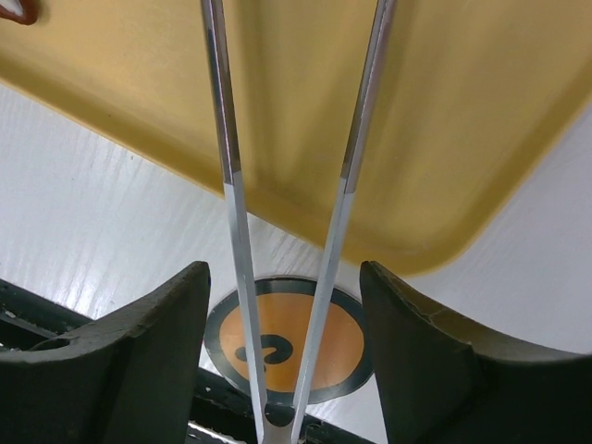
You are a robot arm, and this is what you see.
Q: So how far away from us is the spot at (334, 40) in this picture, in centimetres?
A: 15.0 cm, roughly.
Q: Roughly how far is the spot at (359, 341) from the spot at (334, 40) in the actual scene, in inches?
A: About 5.6 in.
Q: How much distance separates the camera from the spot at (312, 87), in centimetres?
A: Depth: 15.7 cm.
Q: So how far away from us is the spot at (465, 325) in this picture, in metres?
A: Looks like 0.088 m.
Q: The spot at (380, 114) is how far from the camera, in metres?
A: Maybe 0.160 m.
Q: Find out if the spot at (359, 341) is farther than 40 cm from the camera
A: No
